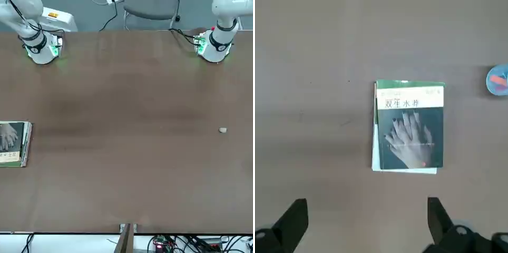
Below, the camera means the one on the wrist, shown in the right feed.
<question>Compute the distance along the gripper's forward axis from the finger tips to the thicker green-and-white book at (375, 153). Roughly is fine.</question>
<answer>I'd say 38 cm.</answer>
